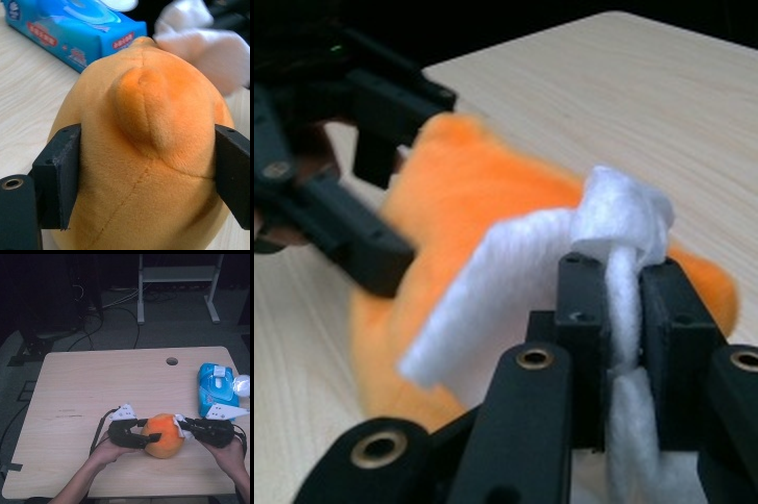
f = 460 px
Is the distance from the camera to the spot at pixel column 712, row 366 greater than the distance to the spot at pixel column 612, row 267?
A) No
B) Yes
=> A
Is the distance from the camera to the spot at pixel column 576, row 354 greater than the distance to the white wipe at column 618, row 225?
A) No
B) Yes
=> A
Is the distance from the camera to the spot at pixel column 389, row 120 greater than the distance to the spot at pixel column 511, row 458?
A) No
B) Yes
=> B
